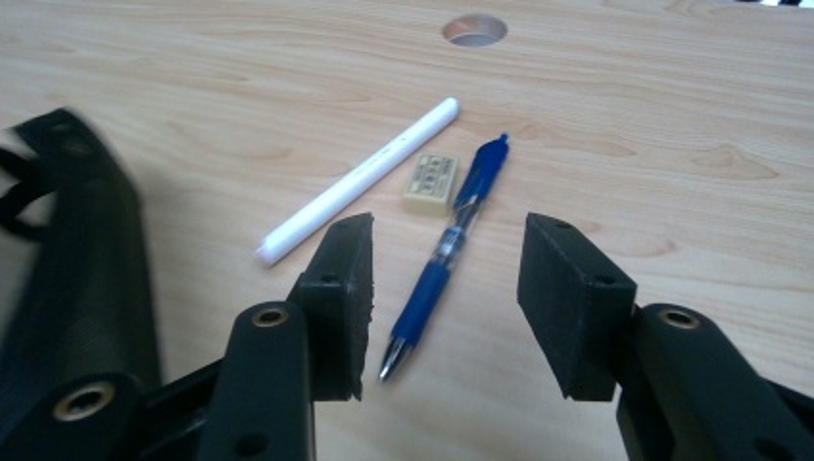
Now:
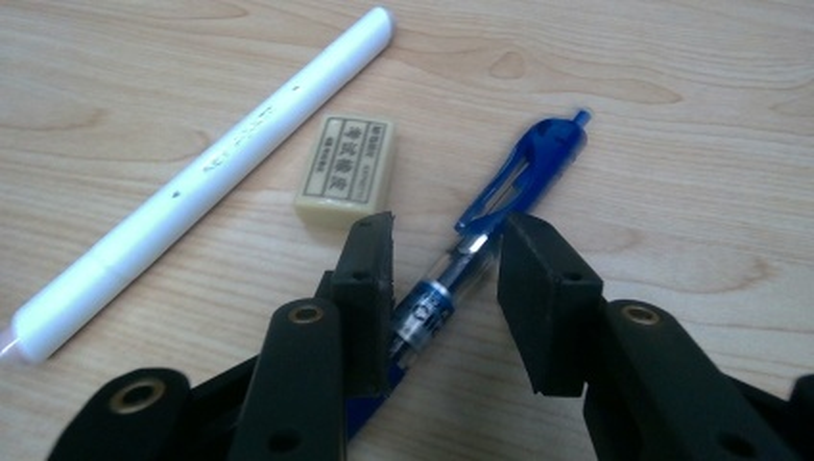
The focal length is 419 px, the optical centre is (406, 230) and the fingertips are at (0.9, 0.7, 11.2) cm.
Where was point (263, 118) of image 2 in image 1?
[384, 154]
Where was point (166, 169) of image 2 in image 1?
[327, 181]
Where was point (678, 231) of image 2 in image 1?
[623, 224]
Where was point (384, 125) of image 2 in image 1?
[453, 160]
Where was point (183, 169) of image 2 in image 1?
[337, 180]
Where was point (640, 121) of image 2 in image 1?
[607, 165]
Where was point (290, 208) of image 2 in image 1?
[396, 203]
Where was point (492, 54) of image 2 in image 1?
[518, 126]
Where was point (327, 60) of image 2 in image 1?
[419, 125]
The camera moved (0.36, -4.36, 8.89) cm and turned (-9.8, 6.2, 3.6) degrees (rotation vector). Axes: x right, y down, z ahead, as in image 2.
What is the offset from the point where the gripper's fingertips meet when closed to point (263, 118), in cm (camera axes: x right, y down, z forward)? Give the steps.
Same point in image 1: (384, 154)
Lens distortion: small
With the camera's turn undone = (384, 154) rotated by (9.8, -6.2, -3.6) degrees = (328, 78)
Parallax in x = 328 - 263 = 65 px
Pixels from centre = 328 - 406 = -78 px
Depth = (focal length × move right - pixels from centre × move ahead) / parallax = (419 × 0.36 - (-78) × 8.89) / 65 = (150.84 - (-693.42)) / 65 = 844.26 / 65 = 13.0 cm
Right of the camera = (x - centre x) × depth / focal length = (263 - 406) × 13.0 / 419 = -4.4 cm
Down from the camera = (y - centre y) × depth / focal length = (118 - 230) × 13.0 / 419 = -3.5 cm
Offset = (right, down, depth) - fingertips = (-4.4, -3.5, 13.0) - (0.9, 0.7, 11.2) = (-5.3, -4.2, 1.8) cm
Between the fingers? no
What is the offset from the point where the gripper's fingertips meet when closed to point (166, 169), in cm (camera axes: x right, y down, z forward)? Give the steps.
Same point in image 1: (327, 181)
Lens distortion: small
With the camera's turn undone = (327, 181) rotated by (9.8, -6.2, -3.6) degrees = (270, 111)
Parallax in x = 270 - 166 = 104 px
Pixels from centre = 270 - 406 = -136 px
Depth = (focal length × move right - pixels from centre × move ahead) / parallax = (419 × 0.36 - (-136) × 8.89) / 104 = (150.84 - (-1209.04)) / 104 = 1359.88 / 104 = 13.1 cm
Right of the camera = (x - centre x) × depth / focal length = (166 - 406) × 13.1 / 419 = -7.5 cm
Down from the camera = (y - centre y) × depth / focal length = (169 - 230) × 13.1 / 419 = -1.9 cm
Offset = (right, down, depth) - fingertips = (-7.5, -1.9, 13.1) - (0.9, 0.7, 11.2) = (-8.4, -2.6, 1.9) cm
Between the fingers? no
